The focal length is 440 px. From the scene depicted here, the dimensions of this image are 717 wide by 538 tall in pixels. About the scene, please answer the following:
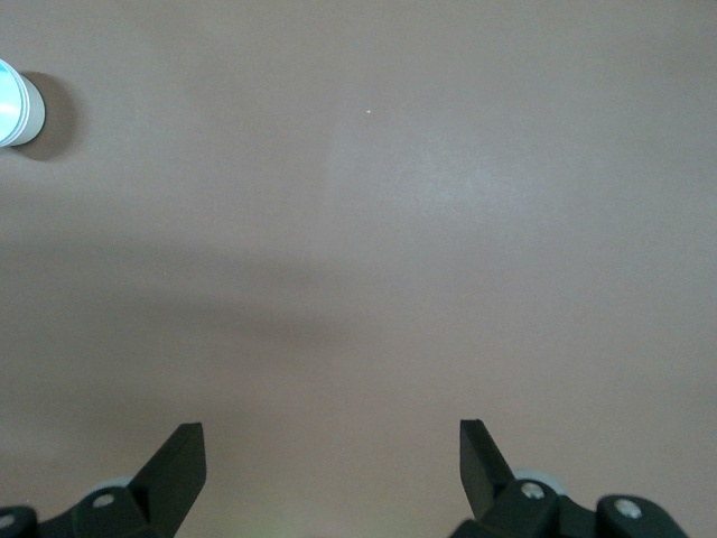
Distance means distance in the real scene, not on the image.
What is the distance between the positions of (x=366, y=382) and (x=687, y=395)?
0.47m

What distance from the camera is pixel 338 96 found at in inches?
23.58

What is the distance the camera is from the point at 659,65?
0.58 metres

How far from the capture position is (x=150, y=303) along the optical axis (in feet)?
2.12

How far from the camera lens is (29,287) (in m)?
0.65

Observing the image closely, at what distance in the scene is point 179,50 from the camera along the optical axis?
1.963ft

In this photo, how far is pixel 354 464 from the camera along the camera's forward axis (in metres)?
0.67

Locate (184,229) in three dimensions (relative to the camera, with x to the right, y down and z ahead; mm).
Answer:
(-258, -61, 631)

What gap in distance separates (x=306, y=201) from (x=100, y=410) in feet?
1.51

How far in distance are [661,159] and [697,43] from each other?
0.15 m

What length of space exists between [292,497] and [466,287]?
42.5 centimetres

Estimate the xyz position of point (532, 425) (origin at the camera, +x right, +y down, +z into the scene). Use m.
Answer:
(0.258, 0.233, 0.649)

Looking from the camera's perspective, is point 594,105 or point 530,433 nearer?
point 594,105

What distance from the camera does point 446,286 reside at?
62.6 centimetres

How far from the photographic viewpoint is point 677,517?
660 millimetres

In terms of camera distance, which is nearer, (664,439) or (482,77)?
(482,77)
